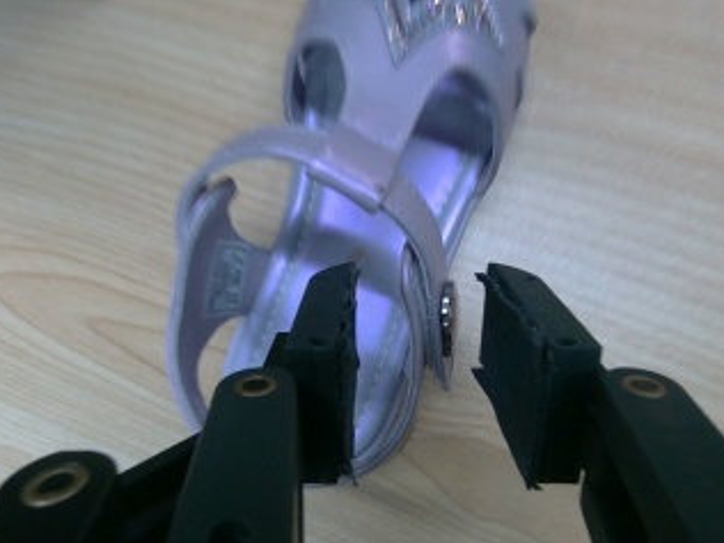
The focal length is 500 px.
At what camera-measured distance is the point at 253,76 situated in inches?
6.77

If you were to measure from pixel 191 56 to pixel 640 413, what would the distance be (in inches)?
6.83

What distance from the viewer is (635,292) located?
0.15 meters

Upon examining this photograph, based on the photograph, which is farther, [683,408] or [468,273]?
[468,273]

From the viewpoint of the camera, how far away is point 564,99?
16.3 cm

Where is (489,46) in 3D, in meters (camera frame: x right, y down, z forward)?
(0.034, -0.060, 0.132)

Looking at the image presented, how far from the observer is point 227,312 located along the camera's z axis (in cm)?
14.8

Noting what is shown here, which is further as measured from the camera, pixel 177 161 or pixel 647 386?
pixel 177 161

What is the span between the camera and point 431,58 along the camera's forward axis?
0.12 metres

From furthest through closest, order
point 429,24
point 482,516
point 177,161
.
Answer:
point 177,161
point 482,516
point 429,24

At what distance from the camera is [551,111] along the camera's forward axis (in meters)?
0.16

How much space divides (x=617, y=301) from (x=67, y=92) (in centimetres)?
19.8

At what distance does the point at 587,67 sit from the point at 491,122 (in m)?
0.05

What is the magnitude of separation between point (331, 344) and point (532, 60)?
5.36 inches

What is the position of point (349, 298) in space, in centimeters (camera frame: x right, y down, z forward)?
(-0.2, 0.5, 9.2)

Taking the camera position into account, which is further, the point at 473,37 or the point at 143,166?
the point at 143,166

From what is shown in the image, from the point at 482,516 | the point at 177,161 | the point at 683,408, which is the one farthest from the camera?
the point at 177,161

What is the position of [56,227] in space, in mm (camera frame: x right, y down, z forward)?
(-103, -15, 171)

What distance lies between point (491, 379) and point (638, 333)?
0.09 metres

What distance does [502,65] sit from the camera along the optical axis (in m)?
0.14

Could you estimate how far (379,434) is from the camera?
15.1 cm

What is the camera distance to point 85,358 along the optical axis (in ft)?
0.54
